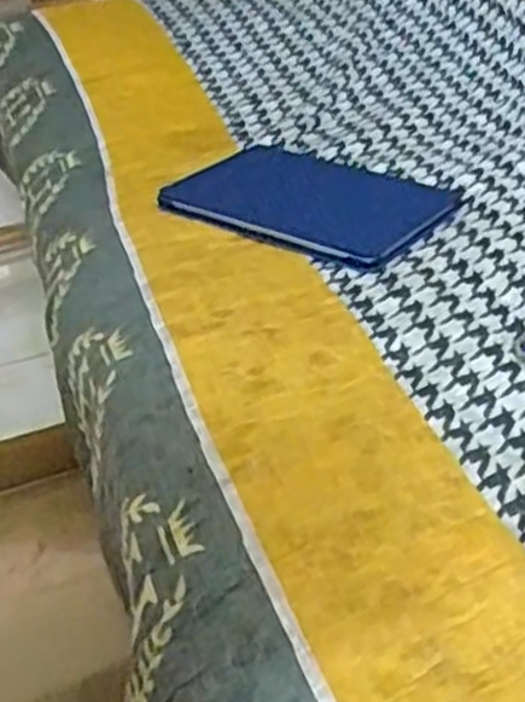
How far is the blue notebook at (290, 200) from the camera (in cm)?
83.3
